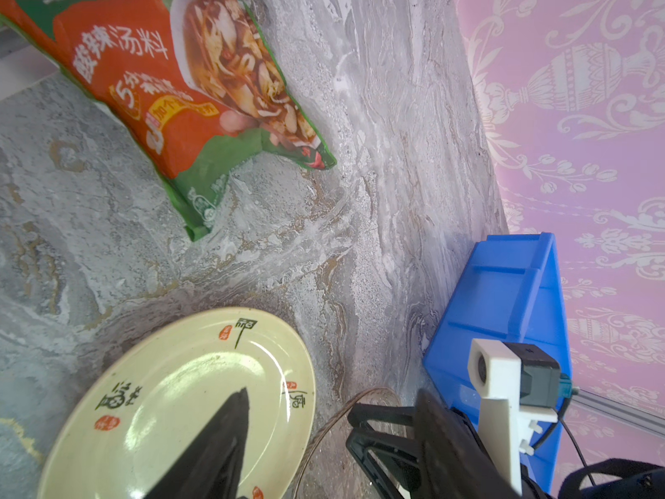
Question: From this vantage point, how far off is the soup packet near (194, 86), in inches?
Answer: 5.2 inches

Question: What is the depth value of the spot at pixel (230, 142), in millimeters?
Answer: 113 millimeters

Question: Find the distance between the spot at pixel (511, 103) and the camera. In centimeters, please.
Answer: 43.8 centimeters

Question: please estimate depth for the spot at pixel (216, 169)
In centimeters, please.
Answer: 10.9 centimeters

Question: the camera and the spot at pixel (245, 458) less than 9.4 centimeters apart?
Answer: No

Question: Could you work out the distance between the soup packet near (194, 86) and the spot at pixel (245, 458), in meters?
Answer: 0.228 meters

